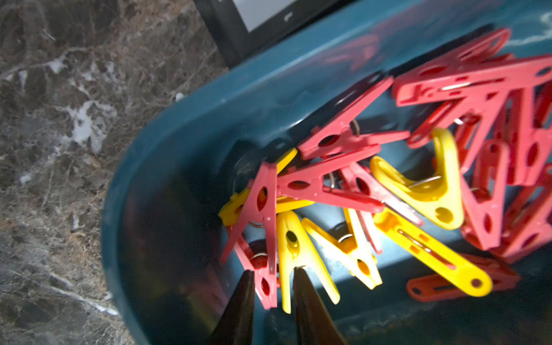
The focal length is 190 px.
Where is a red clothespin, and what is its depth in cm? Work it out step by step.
Location: (481, 228)
Edge pixels: (476, 247), (487, 140)
Size in pixels = sqrt((487 - 476)^2 + (247 - 140)^2) = 108 px
Real size: about 5.5 cm
Depth = focal length * real size / size in pixels = 190 * 5.5 / 108 = 9.7 cm
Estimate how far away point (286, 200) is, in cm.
10.6
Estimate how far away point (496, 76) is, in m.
0.084
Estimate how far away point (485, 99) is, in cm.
9.3
